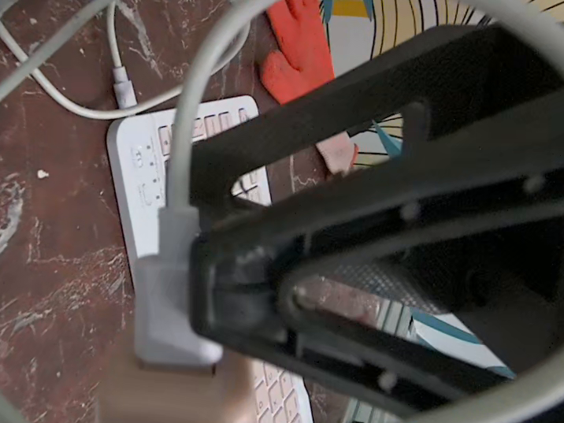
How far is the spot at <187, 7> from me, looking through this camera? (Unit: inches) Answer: 12.1 in.
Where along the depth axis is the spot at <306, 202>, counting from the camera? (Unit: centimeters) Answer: 7.9 cm.
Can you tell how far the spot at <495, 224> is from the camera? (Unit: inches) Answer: 3.2 in.
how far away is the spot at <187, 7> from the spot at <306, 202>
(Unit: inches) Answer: 10.3 in.
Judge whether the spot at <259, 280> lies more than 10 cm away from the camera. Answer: No.
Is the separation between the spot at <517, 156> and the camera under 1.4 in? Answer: No.
